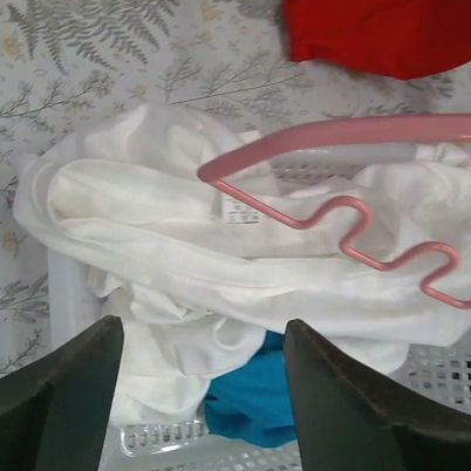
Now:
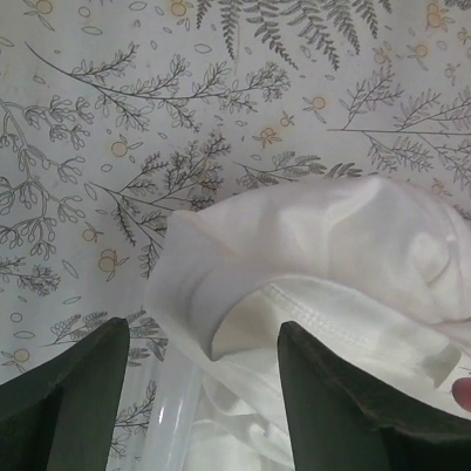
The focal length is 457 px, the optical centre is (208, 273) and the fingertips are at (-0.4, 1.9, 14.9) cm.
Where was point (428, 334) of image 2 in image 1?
[200, 184]
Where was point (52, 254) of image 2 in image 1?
out of view
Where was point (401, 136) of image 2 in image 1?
[210, 99]
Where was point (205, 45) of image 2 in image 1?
[41, 69]
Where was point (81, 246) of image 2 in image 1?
out of view
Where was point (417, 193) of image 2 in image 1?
[176, 108]
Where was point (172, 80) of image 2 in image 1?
[23, 99]
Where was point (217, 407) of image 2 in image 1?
[98, 291]
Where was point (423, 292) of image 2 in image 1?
[190, 162]
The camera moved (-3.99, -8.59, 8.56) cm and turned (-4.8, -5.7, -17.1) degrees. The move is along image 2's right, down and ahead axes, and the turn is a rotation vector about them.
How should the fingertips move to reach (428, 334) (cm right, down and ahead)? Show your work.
Same point in image 1: (200, 184)
Lens distortion: small
With the camera's turn undone = (200, 184) rotated by (4.8, 5.7, 17.1) degrees = (278, 152)
Shift in y = 152 - 334 = -182 px
Pixels from centre = 152 - 273 = -121 px
Depth = (focal length * move down - pixels from centre * move ahead) / shift = (457 * (-8.59) - (-121) * 8.56) / (-182) = (-3925.63 - (-1035.76)) / (-182) = -2889.87 / (-182) = 15.9 cm
Right of the camera = (x - centre x) * depth / focal length = (428 - 208) * 15.9 / 457 = 7.7 cm
Down from the camera = (y - centre y) * depth / focal length = (334 - 273) * 15.9 / 457 = 2.1 cm
Offset = (right, down, depth) - fingertips = (7.7, 2.1, 15.9) - (-0.4, 1.9, 14.9) = (8.1, 0.2, 1.0) cm
Between the fingers? no
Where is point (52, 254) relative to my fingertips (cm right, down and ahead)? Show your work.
Same point in image 1: out of view, so can't triangulate
Depth: about 26.9 cm
Right of the camera = (x - centre x) * depth / focal length = (52 - 208) * 26.9 / 457 = -9.2 cm
Down from the camera = (y - centre y) * depth / focal length = (254 - 273) * 26.9 / 457 = -1.1 cm
Offset = (right, down, depth) - fingertips = (-9.2, -1.1, 26.9) - (-0.4, 1.9, 14.9) = (-8.8, -3.0, 12.0) cm
Between the fingers? no
